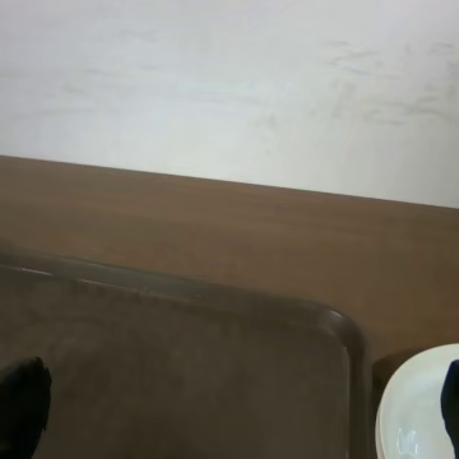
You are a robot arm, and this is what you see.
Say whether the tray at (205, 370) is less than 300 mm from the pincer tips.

Yes

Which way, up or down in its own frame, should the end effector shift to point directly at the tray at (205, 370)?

Down

